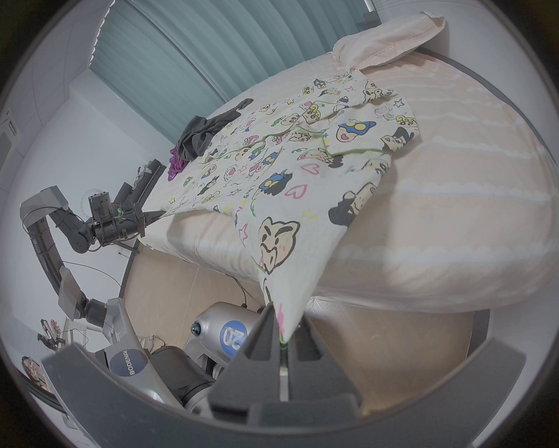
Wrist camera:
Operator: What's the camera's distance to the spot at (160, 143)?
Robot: 209.9 cm, roughly.
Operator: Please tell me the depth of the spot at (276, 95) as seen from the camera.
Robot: It's about 49.9 cm away.
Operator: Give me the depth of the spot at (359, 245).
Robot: The depth is 14.3 cm.
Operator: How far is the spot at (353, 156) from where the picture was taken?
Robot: That's 15.5 cm.
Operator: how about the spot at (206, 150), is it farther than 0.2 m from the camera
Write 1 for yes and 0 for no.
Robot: 1
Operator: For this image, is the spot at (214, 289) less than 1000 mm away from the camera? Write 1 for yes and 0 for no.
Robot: 1
